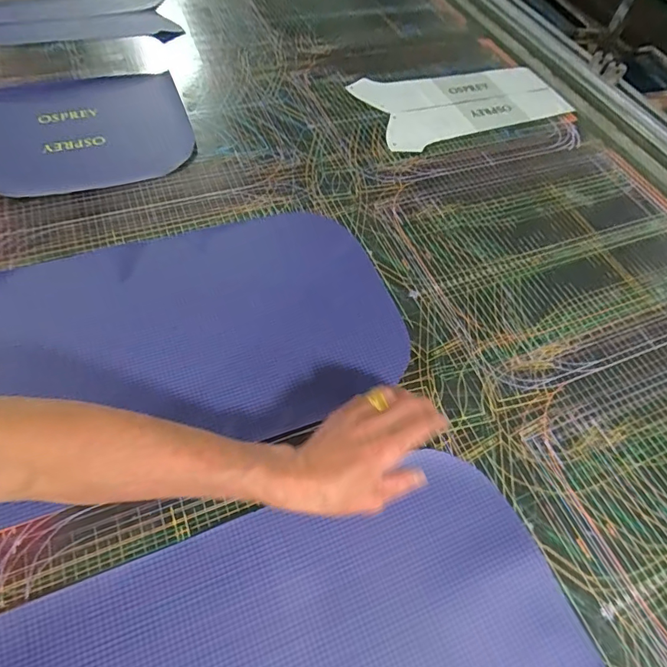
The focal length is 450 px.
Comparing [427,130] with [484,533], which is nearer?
[484,533]

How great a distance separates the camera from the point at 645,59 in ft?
5.253

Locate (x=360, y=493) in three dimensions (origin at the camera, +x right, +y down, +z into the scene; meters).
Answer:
(0.022, 0.130, 0.363)

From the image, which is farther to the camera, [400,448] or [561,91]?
[561,91]

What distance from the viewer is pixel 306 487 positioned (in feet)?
1.151

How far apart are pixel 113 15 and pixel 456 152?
756 mm

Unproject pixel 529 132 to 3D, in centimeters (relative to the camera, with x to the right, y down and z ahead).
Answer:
(33.9, -34.8, 77.4)

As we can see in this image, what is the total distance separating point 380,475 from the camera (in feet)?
1.201

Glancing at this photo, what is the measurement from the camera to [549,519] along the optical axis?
44.8cm

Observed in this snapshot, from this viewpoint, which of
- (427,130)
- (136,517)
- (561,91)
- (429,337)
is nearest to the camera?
(136,517)

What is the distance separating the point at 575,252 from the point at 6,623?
75.8 centimetres

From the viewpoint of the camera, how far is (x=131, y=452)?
0.316 metres

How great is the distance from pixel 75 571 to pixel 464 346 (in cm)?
46.0

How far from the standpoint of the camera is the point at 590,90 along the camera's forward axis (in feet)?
2.782

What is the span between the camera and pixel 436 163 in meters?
0.714

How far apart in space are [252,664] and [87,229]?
53.8 cm

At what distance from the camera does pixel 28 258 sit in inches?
22.38

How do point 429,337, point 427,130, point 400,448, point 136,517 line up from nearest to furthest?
point 400,448 < point 136,517 < point 429,337 < point 427,130

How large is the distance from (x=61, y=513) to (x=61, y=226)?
1.225 ft

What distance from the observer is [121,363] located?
20.34 inches

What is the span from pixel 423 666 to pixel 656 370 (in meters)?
0.431

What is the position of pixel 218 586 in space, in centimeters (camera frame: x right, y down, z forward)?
(-10.5, 23.0, 40.6)

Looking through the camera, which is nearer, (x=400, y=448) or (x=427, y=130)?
(x=400, y=448)
